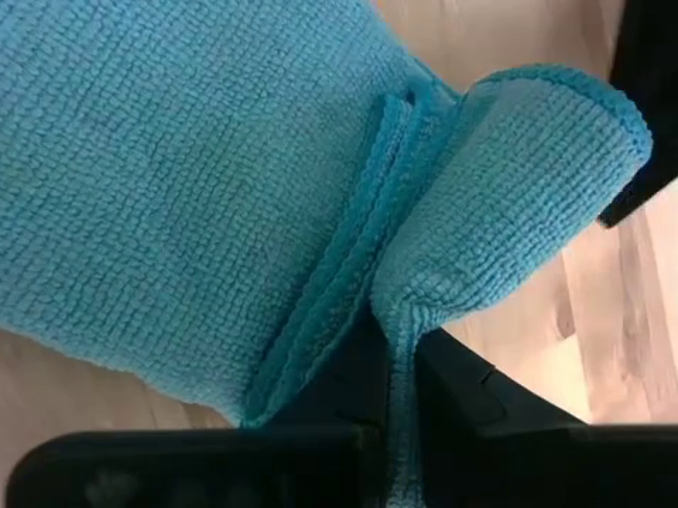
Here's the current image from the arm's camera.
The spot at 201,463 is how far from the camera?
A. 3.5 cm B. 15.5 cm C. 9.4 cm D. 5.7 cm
A. 3.5 cm
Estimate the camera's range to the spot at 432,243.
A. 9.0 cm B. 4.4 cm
A. 9.0 cm
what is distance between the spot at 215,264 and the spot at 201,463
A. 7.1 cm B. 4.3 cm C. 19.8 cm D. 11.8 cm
A. 7.1 cm
